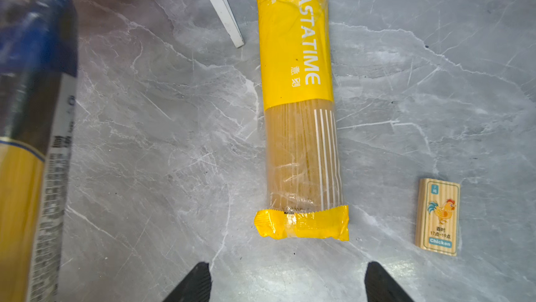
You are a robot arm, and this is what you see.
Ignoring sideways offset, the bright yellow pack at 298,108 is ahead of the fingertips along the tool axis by 14.3 centimetres.
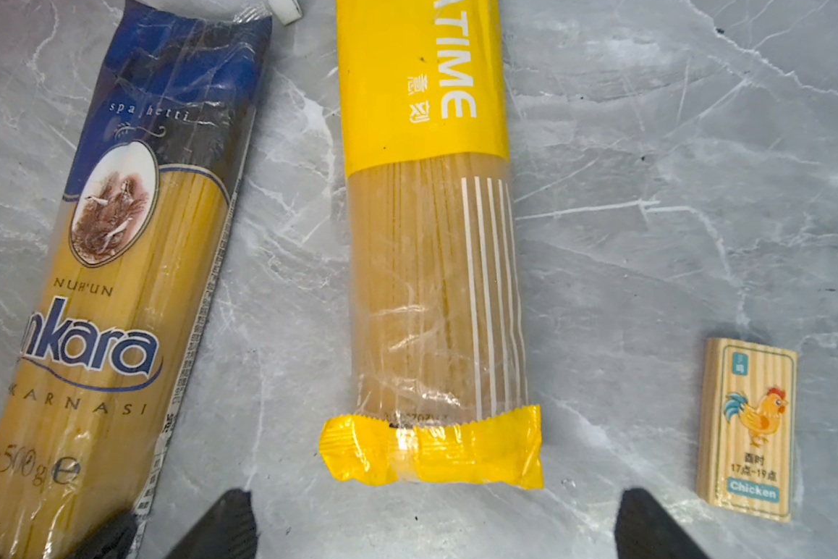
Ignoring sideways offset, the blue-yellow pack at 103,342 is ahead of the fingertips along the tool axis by 10.5 centimetres.
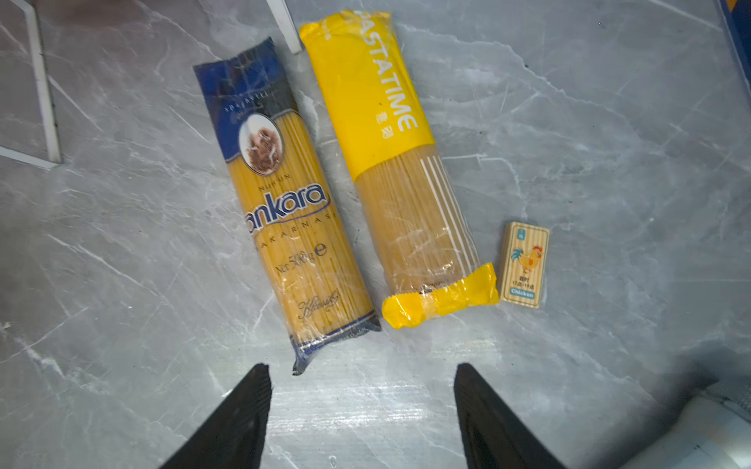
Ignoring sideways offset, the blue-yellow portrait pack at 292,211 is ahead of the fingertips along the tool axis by 14.0 centimetres.
